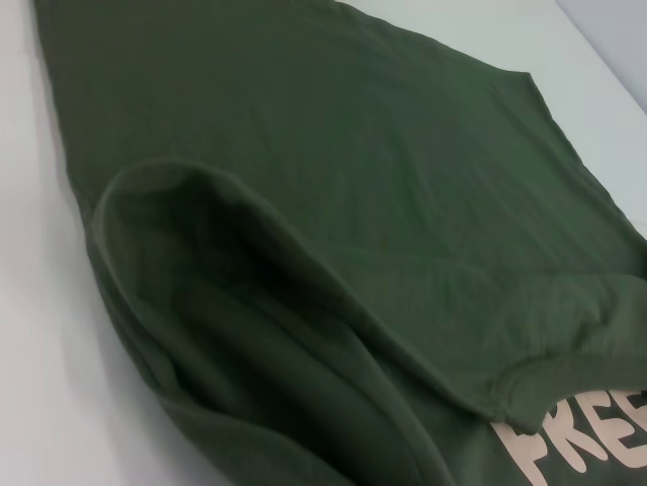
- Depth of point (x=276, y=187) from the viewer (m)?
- Roughly 0.32 meters.
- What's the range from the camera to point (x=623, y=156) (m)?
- It's 0.70 meters away.
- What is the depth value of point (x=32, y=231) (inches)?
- Roughly 9 inches.
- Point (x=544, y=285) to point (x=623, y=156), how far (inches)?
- approx 15 inches
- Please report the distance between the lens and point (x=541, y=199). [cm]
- I'd say 49 centimeters.
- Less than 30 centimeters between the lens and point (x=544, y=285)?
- no
